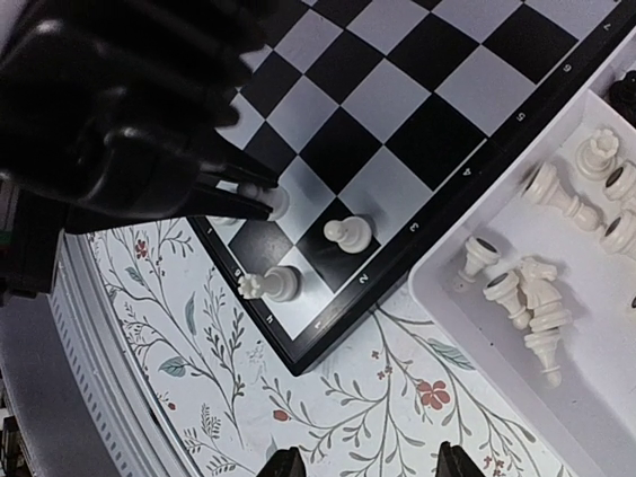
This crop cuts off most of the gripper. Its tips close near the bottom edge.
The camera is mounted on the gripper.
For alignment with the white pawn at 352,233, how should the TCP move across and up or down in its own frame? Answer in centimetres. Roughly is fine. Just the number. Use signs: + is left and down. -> 1, -3
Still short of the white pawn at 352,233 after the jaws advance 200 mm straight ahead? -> no
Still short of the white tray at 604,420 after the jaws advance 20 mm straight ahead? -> yes
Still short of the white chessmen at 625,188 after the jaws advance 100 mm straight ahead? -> no
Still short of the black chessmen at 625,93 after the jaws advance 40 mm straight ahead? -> yes
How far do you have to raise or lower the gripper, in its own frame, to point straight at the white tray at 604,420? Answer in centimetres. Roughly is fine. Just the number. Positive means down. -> 3
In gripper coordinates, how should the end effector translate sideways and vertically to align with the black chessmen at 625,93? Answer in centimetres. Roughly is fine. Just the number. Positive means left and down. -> -11, -10
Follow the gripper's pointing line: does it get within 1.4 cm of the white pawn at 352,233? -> no
